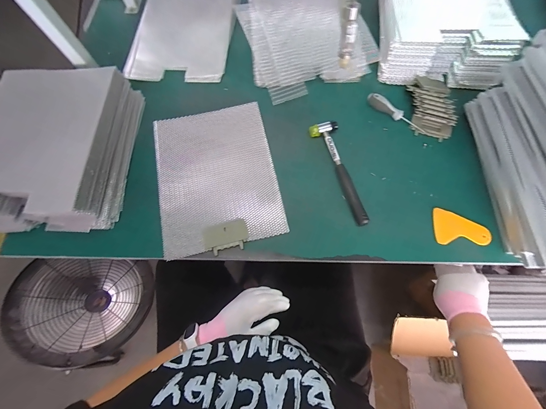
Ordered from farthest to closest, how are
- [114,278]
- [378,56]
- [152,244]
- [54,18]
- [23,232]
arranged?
[114,278] > [152,244] > [378,56] > [23,232] > [54,18]

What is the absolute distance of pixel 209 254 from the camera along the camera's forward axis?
48.3 cm

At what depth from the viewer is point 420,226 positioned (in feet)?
1.587

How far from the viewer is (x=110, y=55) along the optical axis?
63.9cm

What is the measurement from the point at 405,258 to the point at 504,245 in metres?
0.181

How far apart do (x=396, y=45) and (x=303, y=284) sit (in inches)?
24.89

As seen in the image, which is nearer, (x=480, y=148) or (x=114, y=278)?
(x=480, y=148)

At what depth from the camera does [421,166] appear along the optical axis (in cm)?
52.7

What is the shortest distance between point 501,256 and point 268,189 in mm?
452

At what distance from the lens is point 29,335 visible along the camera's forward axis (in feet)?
2.626

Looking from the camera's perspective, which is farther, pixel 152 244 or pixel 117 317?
pixel 117 317

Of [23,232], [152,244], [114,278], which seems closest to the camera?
[23,232]

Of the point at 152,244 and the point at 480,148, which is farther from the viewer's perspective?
the point at 152,244

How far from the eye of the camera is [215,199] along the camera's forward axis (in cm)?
52.0

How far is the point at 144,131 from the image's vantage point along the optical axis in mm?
570

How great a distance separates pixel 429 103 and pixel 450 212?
244 mm

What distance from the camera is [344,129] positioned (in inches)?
21.66

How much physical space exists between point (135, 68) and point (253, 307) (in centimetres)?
61.5

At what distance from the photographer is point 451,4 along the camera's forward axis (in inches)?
21.28

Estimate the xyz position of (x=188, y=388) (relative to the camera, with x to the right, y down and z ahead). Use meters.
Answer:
(-0.092, 0.201, 0.267)

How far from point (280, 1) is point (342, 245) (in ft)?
2.118

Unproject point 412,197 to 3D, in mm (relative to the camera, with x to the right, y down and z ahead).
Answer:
(286, -13, 503)

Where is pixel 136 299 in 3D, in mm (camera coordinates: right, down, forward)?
(-553, 387, 995)
